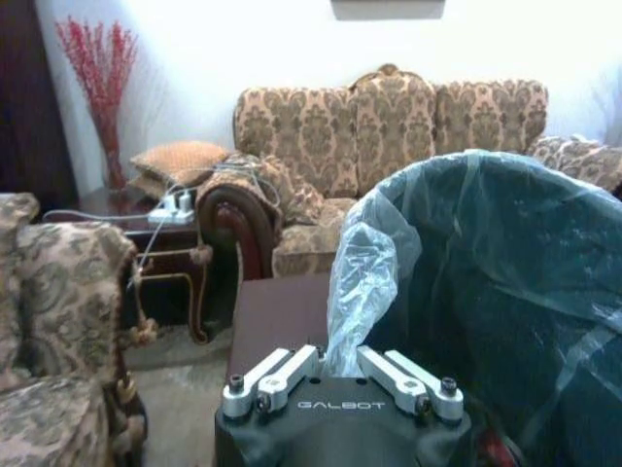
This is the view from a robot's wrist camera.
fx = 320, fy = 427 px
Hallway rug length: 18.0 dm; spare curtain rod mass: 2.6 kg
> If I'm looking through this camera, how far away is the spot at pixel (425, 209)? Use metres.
About 0.242m.
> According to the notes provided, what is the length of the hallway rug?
18.0 dm
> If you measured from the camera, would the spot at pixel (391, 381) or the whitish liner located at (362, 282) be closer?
The spot at pixel (391, 381) is in front.
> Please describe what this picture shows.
The picture shows a robotic gripper next to a dark bin with a translucent plastic liner, in a living room with ornate patterned seating and tall red decorative stems in the background.
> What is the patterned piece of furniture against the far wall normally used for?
Sitting
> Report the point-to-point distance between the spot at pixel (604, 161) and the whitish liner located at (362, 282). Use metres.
roughly 2.068m
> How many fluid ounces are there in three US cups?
24 fluid ounces
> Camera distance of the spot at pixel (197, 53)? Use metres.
Looks like 2.034m.
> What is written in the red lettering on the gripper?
The lettering is white, not red; it reads "GALBOT".
